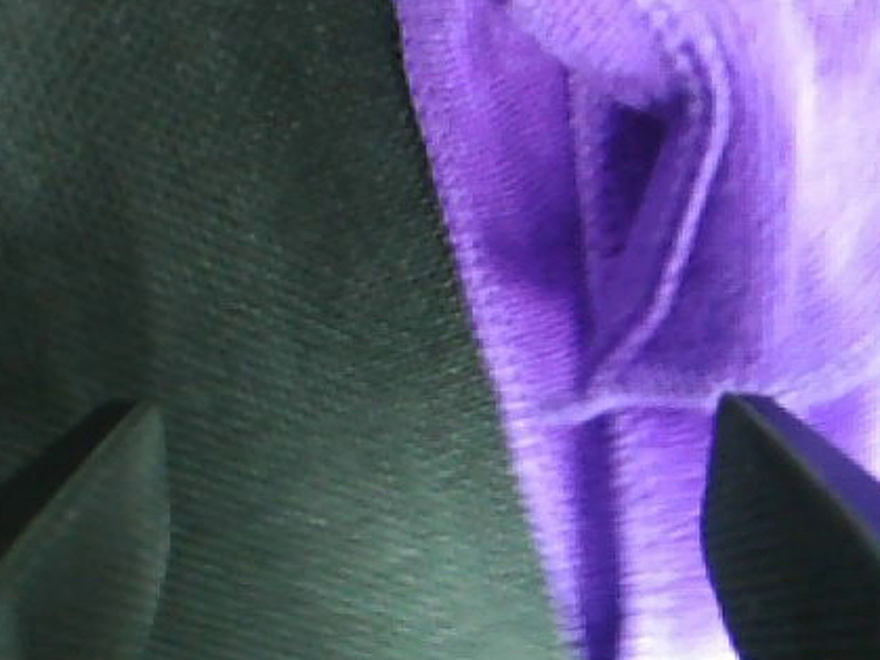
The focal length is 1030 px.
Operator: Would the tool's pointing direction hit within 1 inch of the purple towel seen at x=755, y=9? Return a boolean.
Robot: false
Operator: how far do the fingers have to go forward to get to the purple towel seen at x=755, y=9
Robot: 0.032 metres
